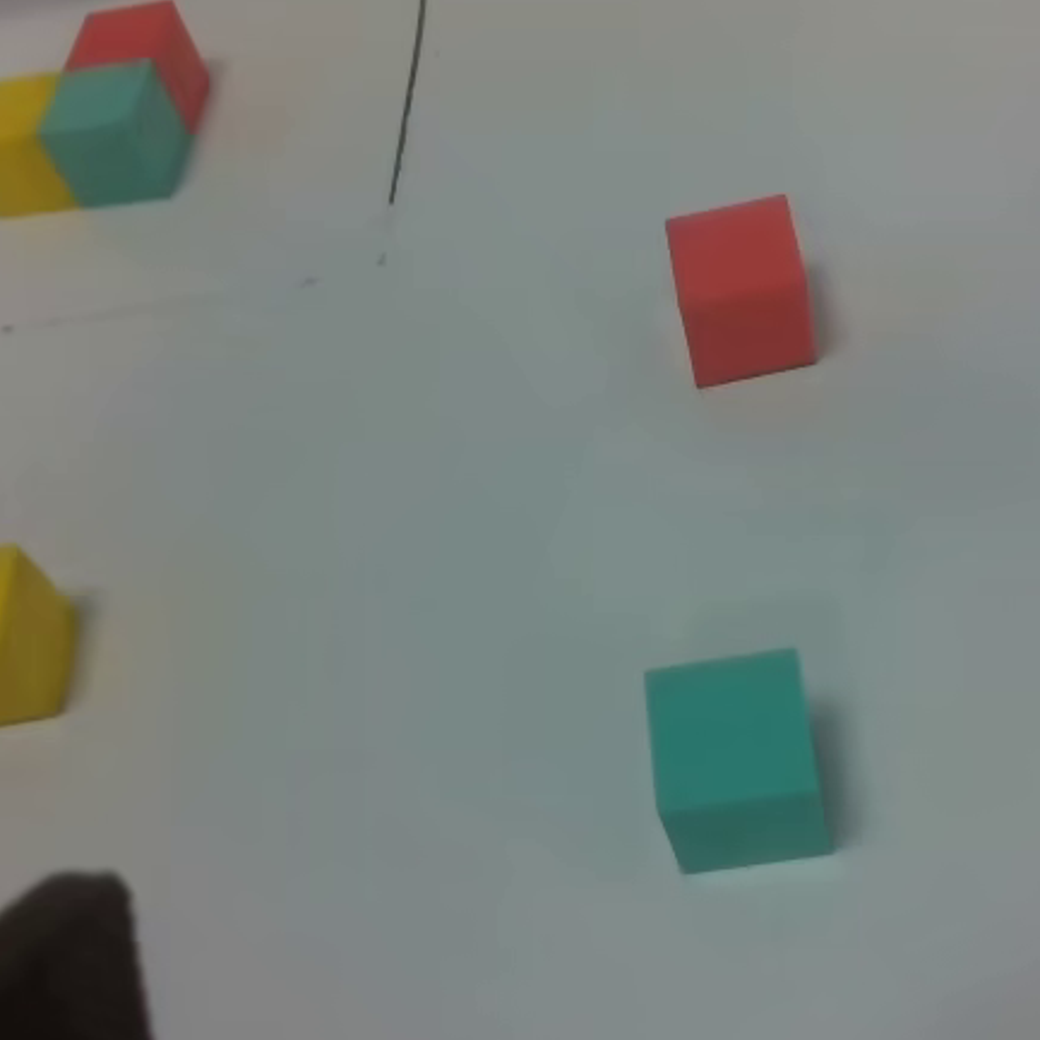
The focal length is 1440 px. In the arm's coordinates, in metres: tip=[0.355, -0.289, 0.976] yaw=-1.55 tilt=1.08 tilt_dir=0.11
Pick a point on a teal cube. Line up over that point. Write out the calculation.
Teal cube: at (738, 760)
Where the gripper would land: below the picture
Offset right in the picture ~ -0.001 m
Offset up in the picture ~ 0.131 m
Picture right, in the arm's axes = (cos(yaw), sin(yaw)) = (cos(-1.55), sin(-1.55)) = (0.021, -1.000)
Picture up, in the arm's axes = (-sin(yaw), cos(yaw)) = (1.000, 0.021)
Move = offset right * picture right + offset up * picture up = -0.001 * (0.021, -1.000) + 0.131 * (1.000, 0.021) = (0.131, 0.004) m
New position = tip + move = (0.355, -0.289) + (0.131, 0.004) = (0.486, -0.285) m
Distance to move = sqrt(0.131**2 + 0.004**2) = 0.131 m
Lined up to begin with (within 0.02 m)? 0.131 >= 0.02, so no
